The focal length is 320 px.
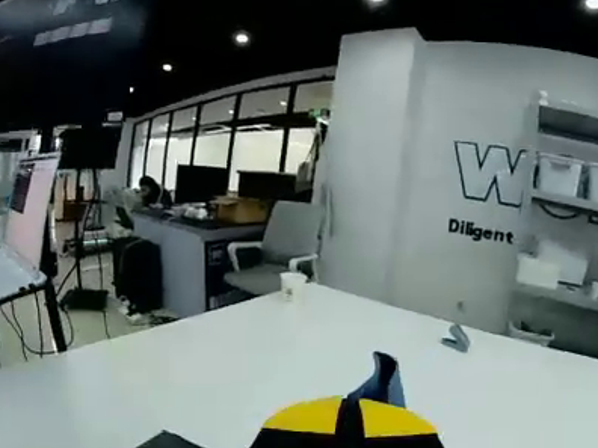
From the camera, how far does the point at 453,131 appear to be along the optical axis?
1957 mm

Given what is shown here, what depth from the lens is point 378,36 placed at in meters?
2.297

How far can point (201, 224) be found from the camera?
222.3 cm

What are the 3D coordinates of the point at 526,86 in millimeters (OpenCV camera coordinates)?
(1488, -989, 1616)

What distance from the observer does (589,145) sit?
4.620 ft

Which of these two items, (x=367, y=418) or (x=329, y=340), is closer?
(x=367, y=418)

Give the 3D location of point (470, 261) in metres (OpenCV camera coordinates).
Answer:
(1.131, 0.238, 1.888)

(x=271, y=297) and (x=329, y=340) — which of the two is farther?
(x=271, y=297)

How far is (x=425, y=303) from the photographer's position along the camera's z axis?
2070 millimetres

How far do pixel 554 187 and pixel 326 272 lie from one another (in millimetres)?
1816

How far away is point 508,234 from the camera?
5.680ft

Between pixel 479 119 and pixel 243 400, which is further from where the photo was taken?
pixel 479 119

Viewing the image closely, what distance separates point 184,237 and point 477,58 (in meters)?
2.472

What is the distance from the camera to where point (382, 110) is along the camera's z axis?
2275 mm

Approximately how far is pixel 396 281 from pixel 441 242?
0.445 metres

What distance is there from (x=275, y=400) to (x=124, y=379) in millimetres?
268

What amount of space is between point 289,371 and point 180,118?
5.534 m

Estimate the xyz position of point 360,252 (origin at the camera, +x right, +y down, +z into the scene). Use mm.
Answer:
(464, 217, 2387)

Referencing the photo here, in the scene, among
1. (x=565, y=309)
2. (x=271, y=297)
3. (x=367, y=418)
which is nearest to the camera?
(x=367, y=418)

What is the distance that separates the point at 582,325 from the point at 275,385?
1778mm

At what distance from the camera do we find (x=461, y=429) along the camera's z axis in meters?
0.394

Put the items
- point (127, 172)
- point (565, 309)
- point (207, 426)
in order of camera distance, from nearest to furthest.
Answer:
point (207, 426), point (565, 309), point (127, 172)

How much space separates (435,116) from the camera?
2.031m
